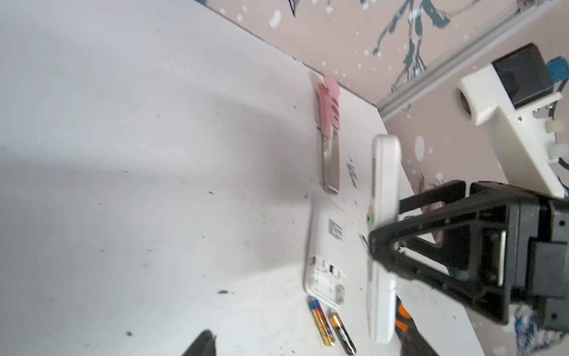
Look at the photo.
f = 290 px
**What's the camera depth reading for pixel [236, 29]?**
Approx. 17.0 inches

**What's the camera depth reading for pixel [179, 232]?**
Approx. 9.2 inches

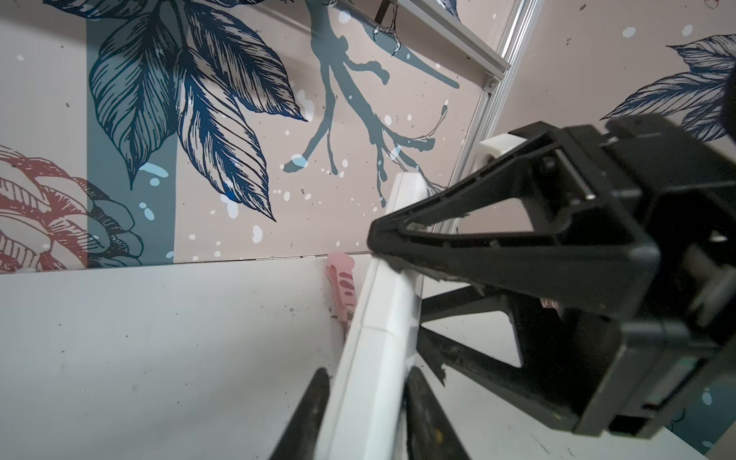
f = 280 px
**What's the camera depth reading for pixel [578, 263]?**
Approx. 2.7 inches

**What's the camera depth reading for pixel [350, 382]?**
Approx. 3.0 inches

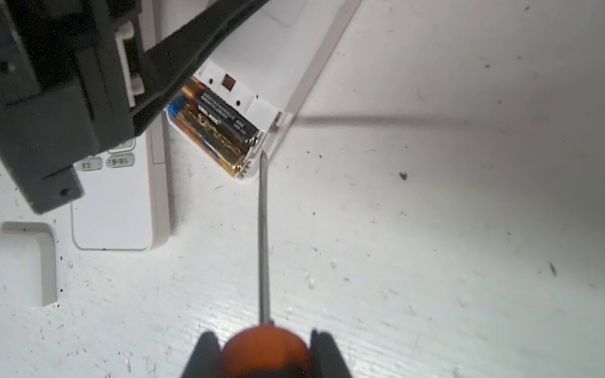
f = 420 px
**What's the camera depth reading for pixel [555, 174]?**
Approx. 5.4 inches

**What's the camera depth reading for pixel [40, 27]?**
Approx. 3.4 inches

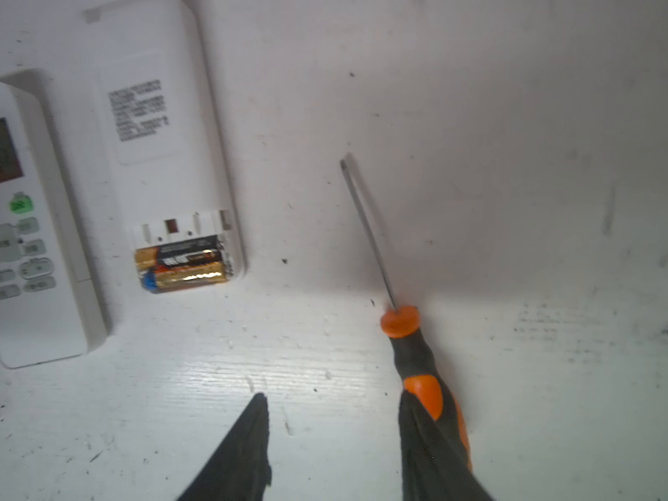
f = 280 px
**What's the camera depth reading for pixel [641, 356]?**
Approx. 5.4 inches

**What's the camera depth reading for pixel [143, 279]?**
Approx. 5.6 inches

